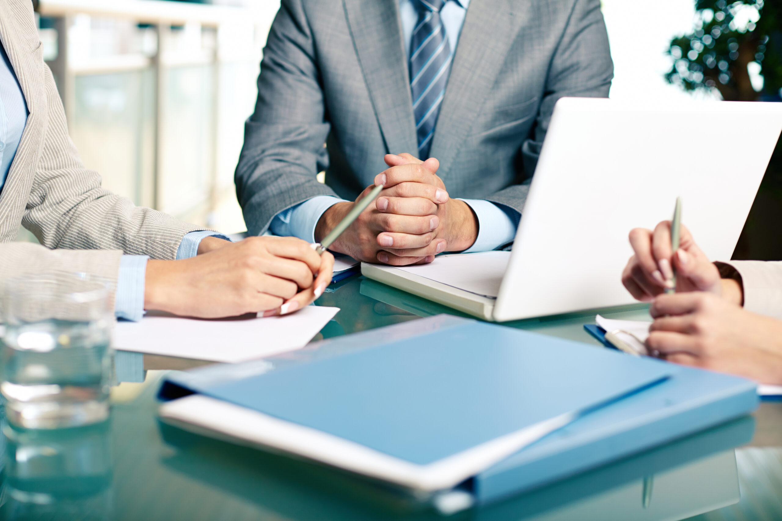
Question: Find the distance between the white paper on table at (x=221, y=335) and the camera. Roughly is fine.
Answer: Around 88 cm.

Question: Find the distance between the blue binder and the camera. Roughly is fine.
Answer: Around 70 cm.

Question: Find the distance between the point at (x=648, y=122) and the camera. Roughly is fine.
Answer: Around 90 cm.

Question: Find the distance between the point at (x=500, y=446) and the camera. Roughly is fine.
Answer: Around 64 cm.

Question: Find the distance between the point at (x=580, y=313) and the camera. Roughly is fine.
Answer: Around 100 cm.

Question: Find the distance between the point at (x=27, y=262) and the camera. Roughly is fine.
Answer: Around 89 cm.

Question: how far apart the blue binder at (x=479, y=395) and the white paper on table at (x=221, y=335)
Roughly is fine.
Answer: Around 27 cm.

